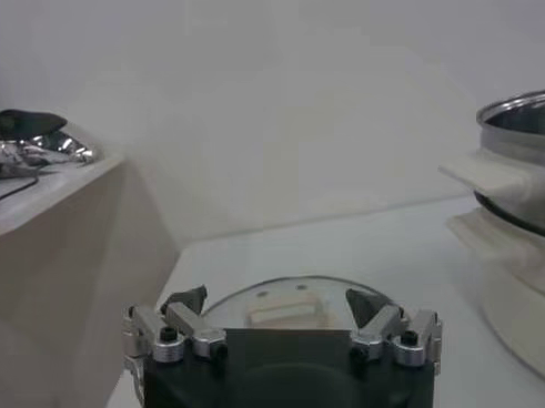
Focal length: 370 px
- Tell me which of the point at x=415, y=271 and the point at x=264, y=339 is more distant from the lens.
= point at x=415, y=271
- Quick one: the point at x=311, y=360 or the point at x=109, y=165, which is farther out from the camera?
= point at x=109, y=165
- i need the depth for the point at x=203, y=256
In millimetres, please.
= 657
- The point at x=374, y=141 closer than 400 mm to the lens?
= Nope
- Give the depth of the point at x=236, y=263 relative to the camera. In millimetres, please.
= 616
